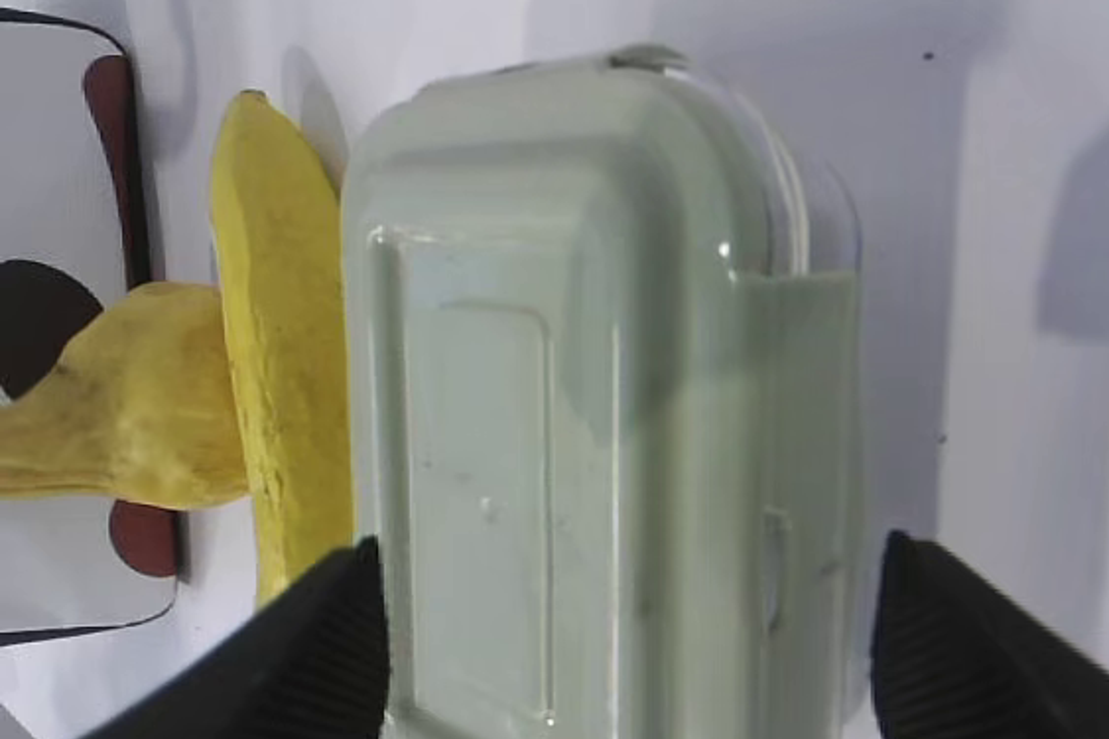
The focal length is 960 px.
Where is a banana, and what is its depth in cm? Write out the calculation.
Pixel: (129, 418)
Opposite edges: (124, 300), (124, 497)
Size in pixels = 497 − 300 = 197 px
True size ≈ 6.1 cm
Depth = focal length × true size ÷ size in pixels = 960 × 6.1 ÷ 197 = 29.7 cm
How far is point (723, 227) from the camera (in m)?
0.13
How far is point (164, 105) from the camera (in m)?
0.38
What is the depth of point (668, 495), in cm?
14.0
